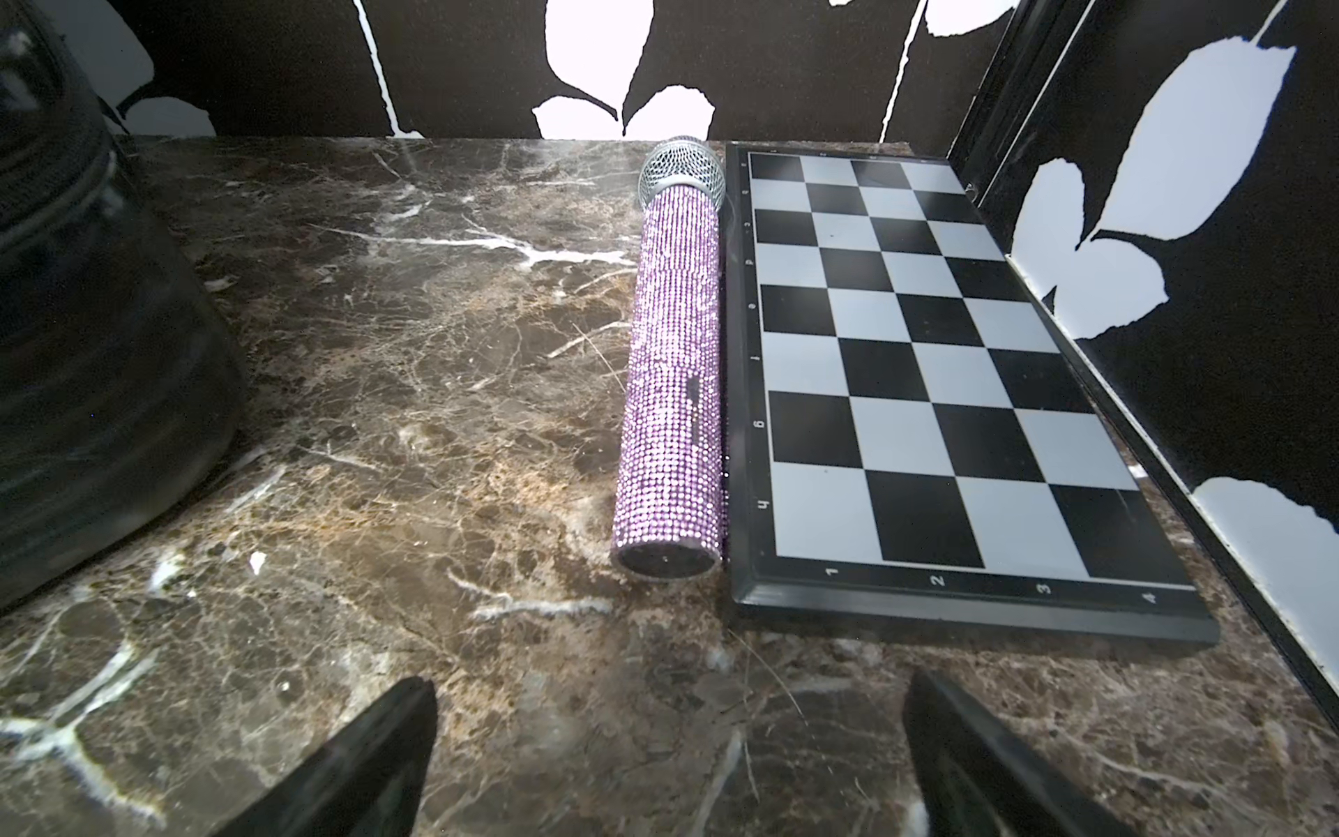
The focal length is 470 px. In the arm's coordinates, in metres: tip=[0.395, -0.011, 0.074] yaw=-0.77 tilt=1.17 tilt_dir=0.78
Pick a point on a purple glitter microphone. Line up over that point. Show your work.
Purple glitter microphone: pixel (667, 503)
Where the gripper would land: (656, 746)
Error right in the picture ≈ 0.002 m
Error up in the picture ≈ 0.054 m
Picture right, in the arm's axes = (cos(yaw), sin(yaw)) = (cos(-0.77), sin(-0.77)) = (0.718, -0.696)
Picture up, in the arm's axes = (-sin(yaw), cos(yaw)) = (0.696, 0.718)
Move = error right × picture right + error up × picture up = 0.002 × (0.718, -0.696) + 0.054 × (0.696, 0.718) = (0.039, 0.037) m
Target = tip + move = (0.395, -0.011) + (0.039, 0.037) = (0.434, 0.026) m
Length of the move = √(0.039² + 0.037²) = 0.054 m
Lined up before moving (within 0.02 m)? 0.054 ≥ 0.02, so no
